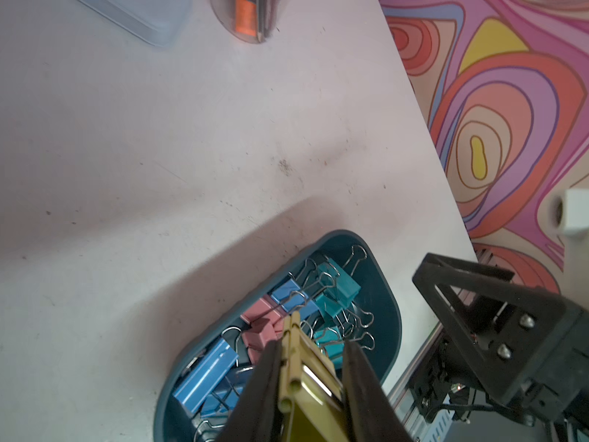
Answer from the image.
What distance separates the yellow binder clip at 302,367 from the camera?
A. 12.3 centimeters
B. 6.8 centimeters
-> B
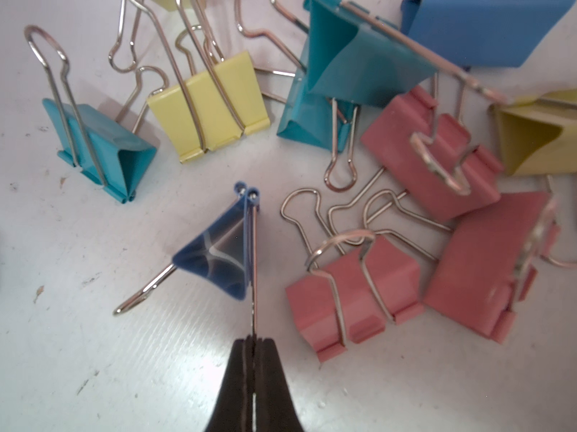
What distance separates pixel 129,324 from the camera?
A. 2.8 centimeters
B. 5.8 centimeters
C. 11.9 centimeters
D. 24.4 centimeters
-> C
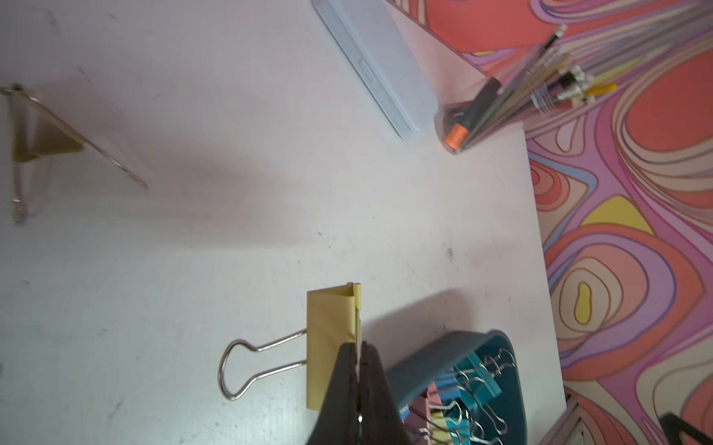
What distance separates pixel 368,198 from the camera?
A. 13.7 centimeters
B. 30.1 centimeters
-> B
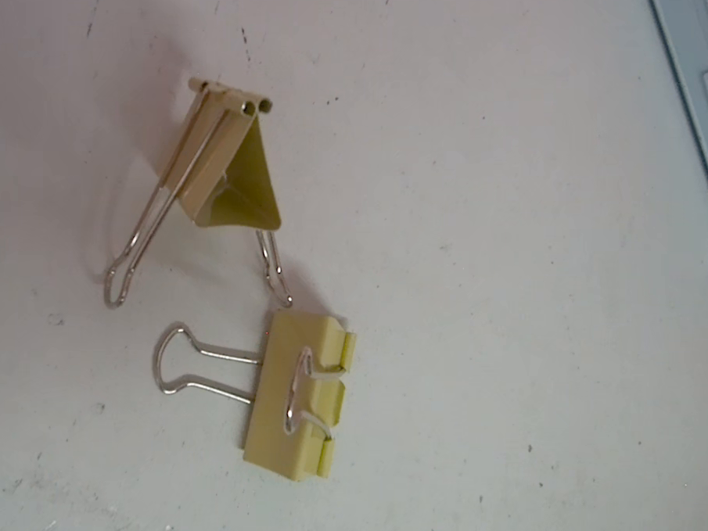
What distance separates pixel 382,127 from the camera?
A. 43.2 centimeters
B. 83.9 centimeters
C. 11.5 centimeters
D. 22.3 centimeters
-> D
